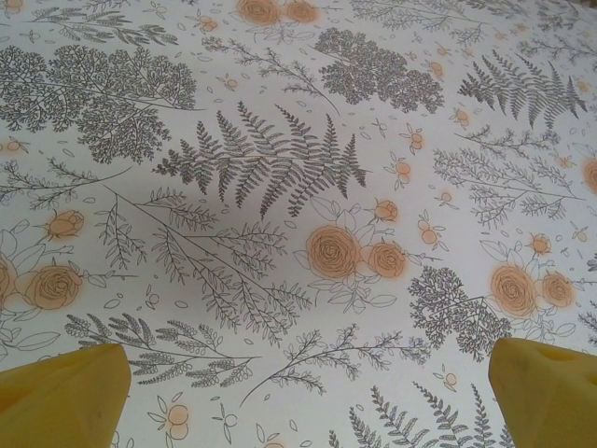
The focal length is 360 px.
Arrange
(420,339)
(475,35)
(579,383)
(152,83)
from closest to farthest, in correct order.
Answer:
(579,383), (420,339), (152,83), (475,35)

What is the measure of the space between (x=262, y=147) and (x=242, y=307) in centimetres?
12.2

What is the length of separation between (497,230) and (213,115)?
0.248 m

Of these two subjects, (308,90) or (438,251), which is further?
(308,90)

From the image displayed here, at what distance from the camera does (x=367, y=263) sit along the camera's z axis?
0.860 ft

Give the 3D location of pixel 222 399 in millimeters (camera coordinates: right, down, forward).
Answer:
(-46, 102, 209)

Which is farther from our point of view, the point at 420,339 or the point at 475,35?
the point at 475,35

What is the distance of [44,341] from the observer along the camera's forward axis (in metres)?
0.201

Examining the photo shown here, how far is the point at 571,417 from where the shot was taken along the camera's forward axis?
0.067 meters

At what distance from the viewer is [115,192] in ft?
0.790

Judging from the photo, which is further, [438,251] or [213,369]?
[438,251]

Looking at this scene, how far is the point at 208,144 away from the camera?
270mm

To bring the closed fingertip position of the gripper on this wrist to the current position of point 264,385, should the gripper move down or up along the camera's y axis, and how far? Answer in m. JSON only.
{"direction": "down", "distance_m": 0.062}

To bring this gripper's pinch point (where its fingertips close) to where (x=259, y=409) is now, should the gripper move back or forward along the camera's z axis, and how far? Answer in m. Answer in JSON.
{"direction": "forward", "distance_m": 0.118}

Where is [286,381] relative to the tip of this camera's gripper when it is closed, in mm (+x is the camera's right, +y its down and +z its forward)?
(-11, 61, 127)

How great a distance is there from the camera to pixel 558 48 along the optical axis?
417 mm

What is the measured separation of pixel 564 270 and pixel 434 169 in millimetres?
136

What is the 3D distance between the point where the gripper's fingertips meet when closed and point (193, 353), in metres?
0.145

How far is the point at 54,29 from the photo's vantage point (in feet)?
0.912

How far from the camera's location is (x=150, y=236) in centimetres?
23.5

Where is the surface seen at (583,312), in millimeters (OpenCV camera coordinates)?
(225, 70, 287)

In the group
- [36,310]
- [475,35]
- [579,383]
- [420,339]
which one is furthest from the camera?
[475,35]

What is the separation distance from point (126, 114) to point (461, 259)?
275 millimetres

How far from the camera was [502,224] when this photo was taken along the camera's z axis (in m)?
0.302

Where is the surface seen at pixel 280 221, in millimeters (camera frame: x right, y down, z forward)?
(-15, -2, 259)

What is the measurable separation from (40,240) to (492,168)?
0.352 meters

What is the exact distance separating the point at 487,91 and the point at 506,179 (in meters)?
0.100
